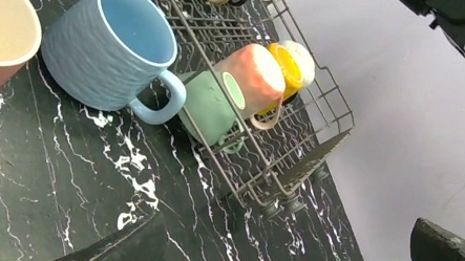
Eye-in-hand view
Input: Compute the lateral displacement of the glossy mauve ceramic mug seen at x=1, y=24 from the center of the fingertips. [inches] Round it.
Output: 7 in to the left
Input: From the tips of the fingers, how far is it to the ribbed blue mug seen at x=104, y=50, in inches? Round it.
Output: Around 11 in
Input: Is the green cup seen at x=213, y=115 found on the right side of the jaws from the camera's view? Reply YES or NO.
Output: NO
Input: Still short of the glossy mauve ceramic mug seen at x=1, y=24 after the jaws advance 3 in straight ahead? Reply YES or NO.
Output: YES
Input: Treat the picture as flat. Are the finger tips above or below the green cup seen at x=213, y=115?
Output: Below
